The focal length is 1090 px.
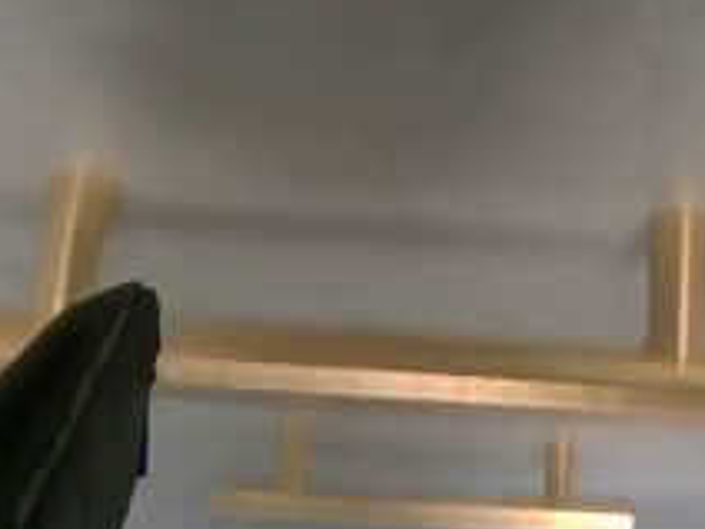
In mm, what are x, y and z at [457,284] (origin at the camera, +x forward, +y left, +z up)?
(232, -22, -4)

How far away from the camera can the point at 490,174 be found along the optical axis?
0.609ft

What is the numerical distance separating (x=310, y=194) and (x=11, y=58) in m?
0.055

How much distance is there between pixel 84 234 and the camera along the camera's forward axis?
0.196 m

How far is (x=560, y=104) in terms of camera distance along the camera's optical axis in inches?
6.45

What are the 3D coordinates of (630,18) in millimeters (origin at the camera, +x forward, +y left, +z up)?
(143, -37, 32)

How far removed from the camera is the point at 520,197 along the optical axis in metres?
0.192

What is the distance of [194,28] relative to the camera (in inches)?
6.09

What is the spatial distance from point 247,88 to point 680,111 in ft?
0.212

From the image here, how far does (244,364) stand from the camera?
0.583 feet

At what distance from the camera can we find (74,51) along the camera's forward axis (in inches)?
6.44

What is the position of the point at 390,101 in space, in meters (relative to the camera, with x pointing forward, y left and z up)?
(0.167, -0.006, 0.024)

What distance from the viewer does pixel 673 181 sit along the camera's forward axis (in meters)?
0.182

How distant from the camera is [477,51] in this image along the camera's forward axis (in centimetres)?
15.3
